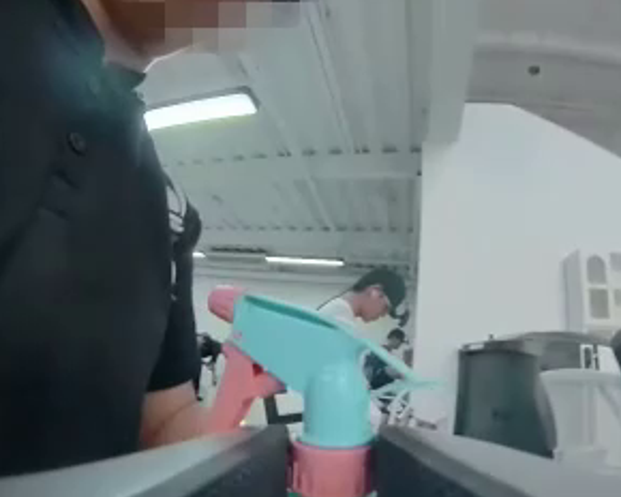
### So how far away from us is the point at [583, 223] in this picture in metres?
around 2.34 metres

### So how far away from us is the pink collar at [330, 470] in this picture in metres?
around 0.10 metres

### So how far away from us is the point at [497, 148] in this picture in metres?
around 2.74 metres

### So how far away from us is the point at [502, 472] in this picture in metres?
around 0.06 metres

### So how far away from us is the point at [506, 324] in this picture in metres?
around 2.19 metres

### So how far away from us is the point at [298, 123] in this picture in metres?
around 2.54 metres

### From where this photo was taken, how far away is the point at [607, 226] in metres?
around 2.26 metres

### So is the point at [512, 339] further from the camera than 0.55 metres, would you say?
yes

